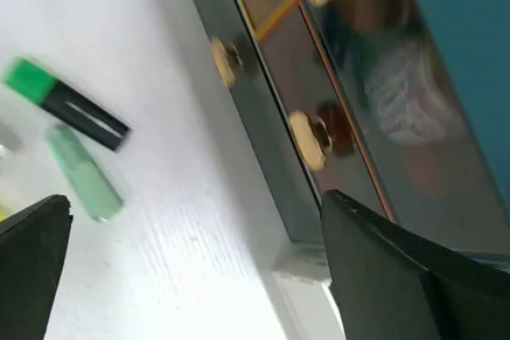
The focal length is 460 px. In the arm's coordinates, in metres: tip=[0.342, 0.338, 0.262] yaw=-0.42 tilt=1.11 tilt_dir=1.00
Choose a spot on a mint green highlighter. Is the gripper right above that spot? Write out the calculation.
Mint green highlighter: at (100, 201)
Going straight down, the gripper lands at: (121, 228)
Error right in the picture ≈ -0.018 m
Error up in the picture ≈ 0.020 m
Picture right, in the arm's axes = (cos(yaw), sin(yaw)) = (cos(-0.42), sin(-0.42)) = (0.913, -0.408)
Picture up, in the arm's axes = (-sin(yaw), cos(yaw)) = (0.408, 0.913)
Move = error right · picture right + error up · picture up = -0.018 · (0.913, -0.408) + 0.020 · (0.408, 0.913) = (-0.008, 0.026) m
Target = tip + move = (0.342, 0.338) + (-0.008, 0.026) = (0.334, 0.364) m
Distance to move = √((-0.008)² + 0.026²) = 0.027 m
Lined up (within 0.02 m)? 0.027 ≥ 0.02, so no
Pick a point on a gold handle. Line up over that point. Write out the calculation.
Gold handle: at (225, 55)
Going straight down, the gripper lands at: (121, 228)
Error right in the picture ≈ 0.071 m
Error up in the picture ≈ 0.133 m
Picture right, in the arm's axes = (cos(yaw), sin(yaw)) = (cos(-0.42), sin(-0.42)) = (0.913, -0.408)
Picture up, in the arm's axes = (-sin(yaw), cos(yaw)) = (0.408, 0.913)
Move = error right · picture right + error up · picture up = 0.071 · (0.913, -0.408) + 0.133 · (0.408, 0.913) = (0.119, 0.092) m
Target = tip + move = (0.342, 0.338) + (0.119, 0.092) = (0.461, 0.430) m
Distance to move = √(0.119² + 0.092²) = 0.150 m
Already lined up (within 0.02 m)? 0.150 ≥ 0.02, so no
